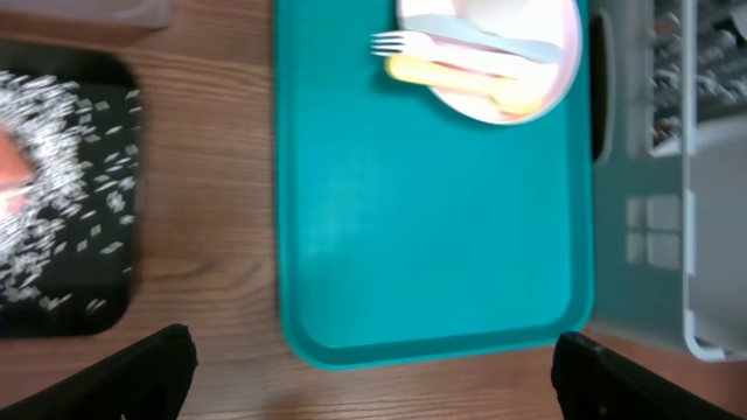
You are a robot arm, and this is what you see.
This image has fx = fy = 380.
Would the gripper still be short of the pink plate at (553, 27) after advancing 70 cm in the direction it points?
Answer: No
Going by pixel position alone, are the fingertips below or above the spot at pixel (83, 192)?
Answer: In the picture, the fingertips are below the spot at pixel (83, 192).
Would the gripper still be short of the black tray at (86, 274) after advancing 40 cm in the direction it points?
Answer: No
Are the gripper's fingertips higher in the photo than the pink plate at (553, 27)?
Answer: No.
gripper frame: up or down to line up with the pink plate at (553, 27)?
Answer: Go up.
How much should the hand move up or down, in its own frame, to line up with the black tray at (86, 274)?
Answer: Move 3.5 in down.
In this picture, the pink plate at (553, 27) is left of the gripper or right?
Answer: For the pink plate at (553, 27), it's right.
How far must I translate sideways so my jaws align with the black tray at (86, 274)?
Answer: For the black tray at (86, 274): 8.2 in left.
